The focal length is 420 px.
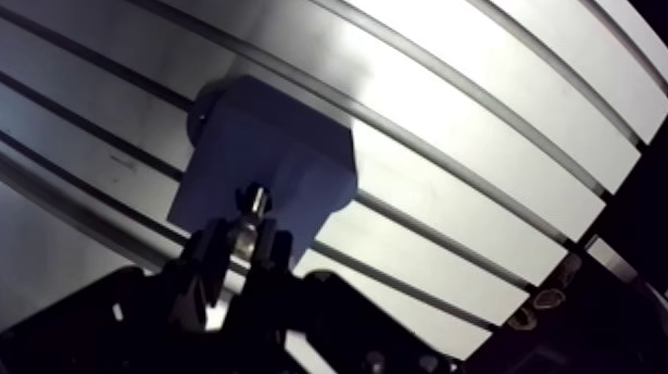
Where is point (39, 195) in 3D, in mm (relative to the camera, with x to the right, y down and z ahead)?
(-240, 6, 279)

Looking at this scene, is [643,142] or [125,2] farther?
[643,142]

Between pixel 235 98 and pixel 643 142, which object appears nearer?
pixel 235 98

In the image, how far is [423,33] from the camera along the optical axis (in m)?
0.234

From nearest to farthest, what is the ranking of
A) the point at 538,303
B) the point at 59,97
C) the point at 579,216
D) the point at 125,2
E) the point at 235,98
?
1. the point at 235,98
2. the point at 125,2
3. the point at 59,97
4. the point at 579,216
5. the point at 538,303

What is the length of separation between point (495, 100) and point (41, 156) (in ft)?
1.131

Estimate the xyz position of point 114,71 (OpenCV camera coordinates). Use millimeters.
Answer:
(-149, -80, 248)

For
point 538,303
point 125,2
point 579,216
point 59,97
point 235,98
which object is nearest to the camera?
point 235,98

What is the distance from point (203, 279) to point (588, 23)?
0.271 metres

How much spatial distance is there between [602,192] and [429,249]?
15.4 cm

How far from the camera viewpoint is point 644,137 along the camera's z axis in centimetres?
25.5

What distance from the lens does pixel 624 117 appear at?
0.819 ft

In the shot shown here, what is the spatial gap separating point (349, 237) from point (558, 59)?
193 mm

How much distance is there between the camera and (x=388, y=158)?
268 mm

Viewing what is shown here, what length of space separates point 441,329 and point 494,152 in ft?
0.529

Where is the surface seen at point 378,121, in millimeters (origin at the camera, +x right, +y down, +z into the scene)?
(29, -42, 265)

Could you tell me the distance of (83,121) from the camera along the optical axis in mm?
264

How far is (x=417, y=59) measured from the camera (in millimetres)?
248

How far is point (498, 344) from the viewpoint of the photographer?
163.6cm

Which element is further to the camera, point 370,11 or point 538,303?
point 538,303

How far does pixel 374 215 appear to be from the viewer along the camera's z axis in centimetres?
28.7

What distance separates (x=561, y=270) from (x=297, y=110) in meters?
1.520

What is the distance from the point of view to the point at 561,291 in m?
1.362
